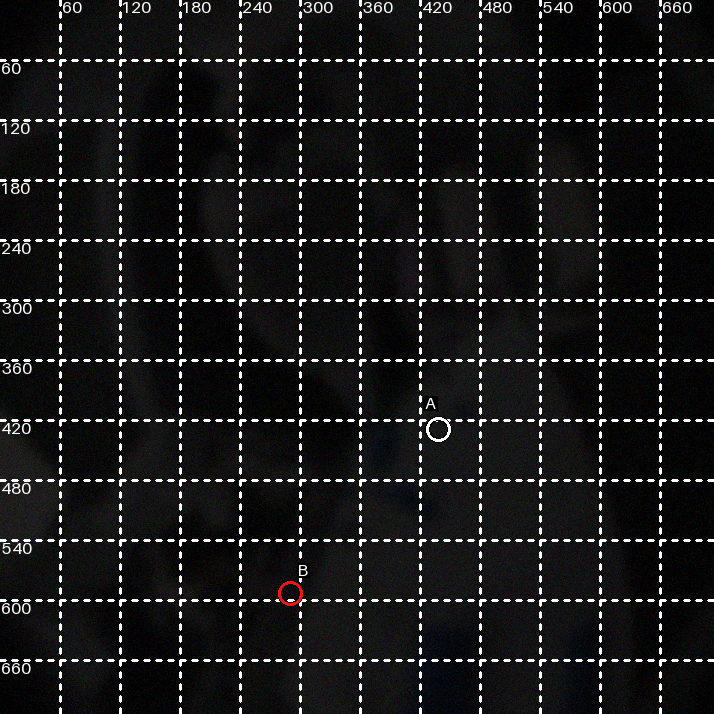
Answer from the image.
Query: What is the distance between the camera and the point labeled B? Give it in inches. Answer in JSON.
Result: {"value_in": 14.0}
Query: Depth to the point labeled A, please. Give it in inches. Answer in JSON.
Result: {"value_in": 9.0}
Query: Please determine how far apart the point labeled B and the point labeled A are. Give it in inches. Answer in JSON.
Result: {"value_in": 16.8}
